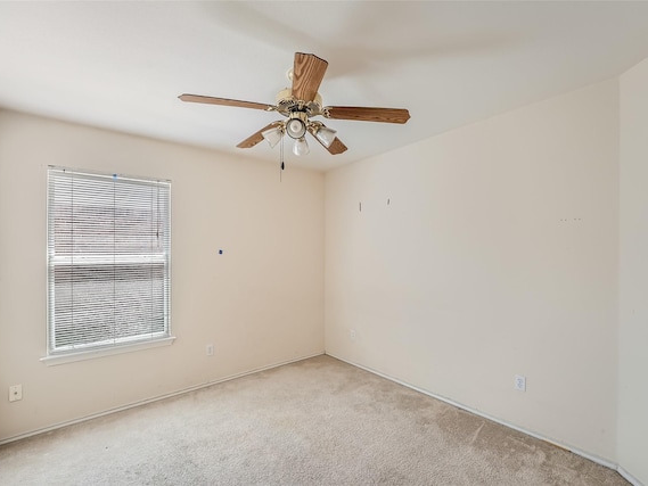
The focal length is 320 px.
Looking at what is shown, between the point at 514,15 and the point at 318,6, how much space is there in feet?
2.85

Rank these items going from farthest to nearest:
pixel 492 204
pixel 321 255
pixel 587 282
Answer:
1. pixel 321 255
2. pixel 492 204
3. pixel 587 282

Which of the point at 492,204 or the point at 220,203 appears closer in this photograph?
the point at 492,204

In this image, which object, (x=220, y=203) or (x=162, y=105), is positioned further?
(x=220, y=203)

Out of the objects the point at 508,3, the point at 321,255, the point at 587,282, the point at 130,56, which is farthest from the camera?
the point at 321,255

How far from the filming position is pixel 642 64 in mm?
1752

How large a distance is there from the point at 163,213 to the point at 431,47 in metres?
2.59

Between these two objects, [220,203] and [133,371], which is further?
[220,203]

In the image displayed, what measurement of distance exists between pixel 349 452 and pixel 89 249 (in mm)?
2544

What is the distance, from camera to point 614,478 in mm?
1851

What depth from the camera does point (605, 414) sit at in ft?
6.47

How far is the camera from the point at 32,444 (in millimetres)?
2290

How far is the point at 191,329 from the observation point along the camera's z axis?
10.5 feet

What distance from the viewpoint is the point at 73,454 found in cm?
217

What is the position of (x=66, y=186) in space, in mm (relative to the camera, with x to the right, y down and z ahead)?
(-2039, -452, 2579)

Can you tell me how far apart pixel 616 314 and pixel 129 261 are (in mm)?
3633

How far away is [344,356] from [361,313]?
65 cm

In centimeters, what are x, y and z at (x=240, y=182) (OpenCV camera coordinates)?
(-91, -66, 353)

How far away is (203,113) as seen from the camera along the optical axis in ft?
7.96

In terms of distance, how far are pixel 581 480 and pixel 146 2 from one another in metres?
3.31

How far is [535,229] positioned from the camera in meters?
2.30

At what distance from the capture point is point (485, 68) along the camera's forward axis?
183cm

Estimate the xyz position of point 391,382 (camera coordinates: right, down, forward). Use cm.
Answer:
(69, 143, 327)
